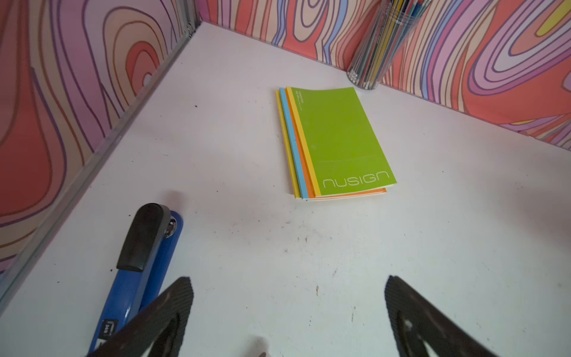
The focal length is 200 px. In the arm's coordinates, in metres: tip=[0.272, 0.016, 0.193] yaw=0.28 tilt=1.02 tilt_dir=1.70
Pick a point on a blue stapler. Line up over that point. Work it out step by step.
Blue stapler: pixel (144, 256)
Going straight down, the gripper lands at: (252, 296)
Offset right in the picture ≈ -0.112 m
Offset up in the picture ≈ 0.030 m
Picture right, in the arm's axes = (cos(yaw), sin(yaw)) = (cos(0.28), sin(0.28)) = (0.961, 0.276)
Picture up, in the arm's axes = (-sin(yaw), cos(yaw)) = (-0.276, 0.961)
Move = offset right × picture right + offset up × picture up = -0.112 × (0.961, 0.276) + 0.030 × (-0.276, 0.961) = (-0.116, -0.002) m
New position = tip + move = (0.272, 0.016) + (-0.116, -0.002) = (0.156, 0.014) m
Distance to move = √((-0.116)² + (-0.002)²) = 0.116 m
Already lined up (within 0.02 m)? 0.116 ≥ 0.02, so no
